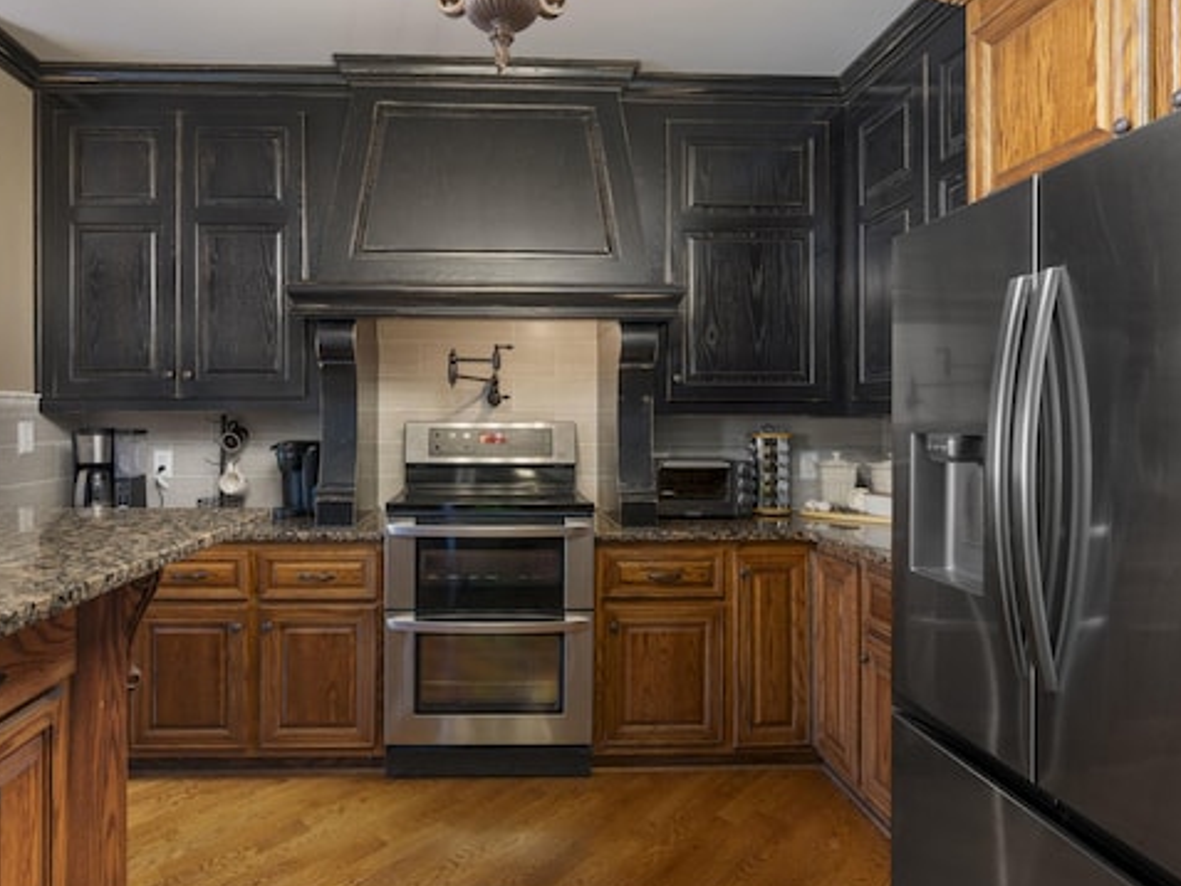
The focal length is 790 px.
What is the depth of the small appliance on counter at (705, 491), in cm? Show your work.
Edges: (656, 487), (754, 487)
True span ≈ 39.6 cm
Span in pixels = 754 - 656 = 98 px
Depth = focal length * true span / span in pixels = 790 * 39.6 / 98 = 319.2 cm
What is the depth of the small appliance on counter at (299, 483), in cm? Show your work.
Edges: (295, 439), (295, 517)
True span ≈ 31.1 cm
Span in pixels = 517 - 439 = 78 px
Depth = focal length * true span / span in pixels = 790 * 31.1 / 78 = 315.0 cm
